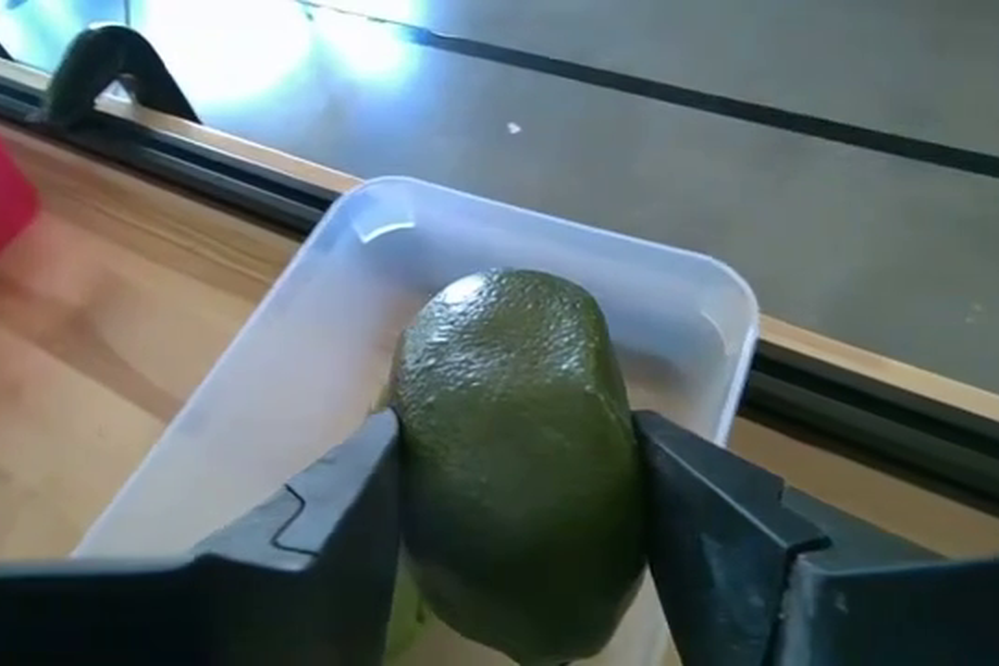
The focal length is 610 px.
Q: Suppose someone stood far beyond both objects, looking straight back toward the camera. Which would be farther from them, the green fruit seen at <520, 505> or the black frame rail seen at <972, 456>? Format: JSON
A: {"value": "the green fruit"}
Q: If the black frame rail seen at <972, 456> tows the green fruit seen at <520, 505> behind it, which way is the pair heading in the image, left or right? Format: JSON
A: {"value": "right"}
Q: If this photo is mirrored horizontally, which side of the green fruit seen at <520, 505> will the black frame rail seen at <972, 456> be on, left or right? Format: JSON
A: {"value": "left"}
